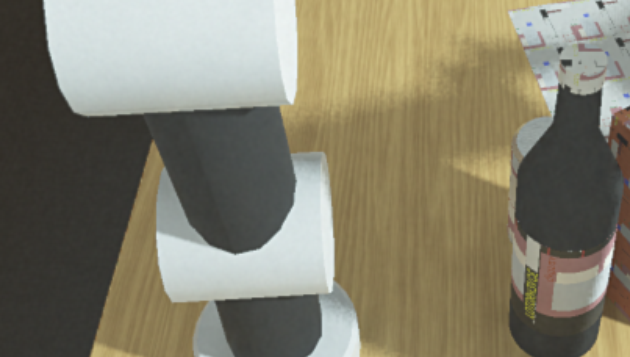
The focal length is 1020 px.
Distance from camera: which is greater, pixel 305,338 or pixel 57,121? -> pixel 57,121
How far is pixel 68,28 from where the picture was taken? -> about 505 mm
I need to know which is nearer the camera, pixel 160,144 or pixel 266,328. -> pixel 160,144
Pixel 232,118 from pixel 57,121, distance? -> about 1948 mm
How far are pixel 68,28 and pixel 266,328 from each other? -> about 334 mm
How far into the scene is pixel 108,55, counting from the camera? -> about 509 mm
Could you estimate how far pixel 232,118 is from the camera? -> about 573 mm
Kindly provide the distance between pixel 305,338 and pixel 108,55. -> about 361 mm
